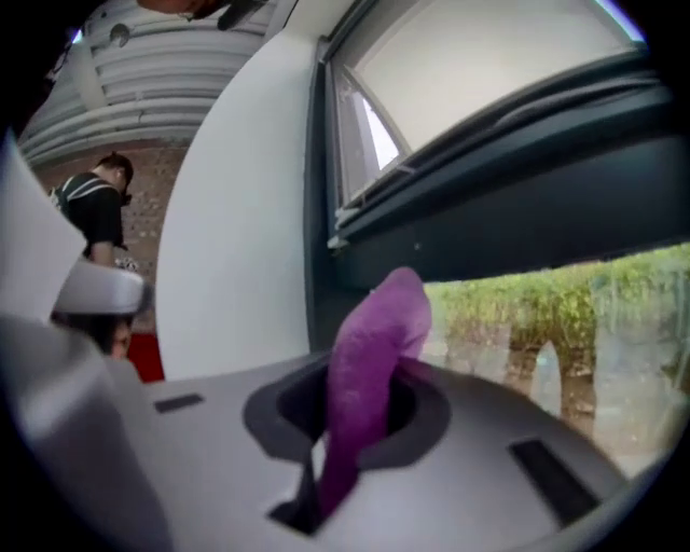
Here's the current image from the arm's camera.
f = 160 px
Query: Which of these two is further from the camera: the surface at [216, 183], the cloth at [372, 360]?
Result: the surface at [216, 183]
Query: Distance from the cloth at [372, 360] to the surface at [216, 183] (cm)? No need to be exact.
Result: 33 cm
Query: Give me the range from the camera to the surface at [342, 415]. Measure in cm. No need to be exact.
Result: 7 cm
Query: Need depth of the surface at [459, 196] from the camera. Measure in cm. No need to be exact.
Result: 10 cm
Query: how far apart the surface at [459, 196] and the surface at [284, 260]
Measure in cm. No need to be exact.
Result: 26 cm
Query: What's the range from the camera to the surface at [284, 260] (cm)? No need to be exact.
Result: 27 cm
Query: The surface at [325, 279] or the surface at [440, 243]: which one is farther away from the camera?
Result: the surface at [325, 279]
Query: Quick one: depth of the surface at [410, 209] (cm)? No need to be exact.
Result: 14 cm
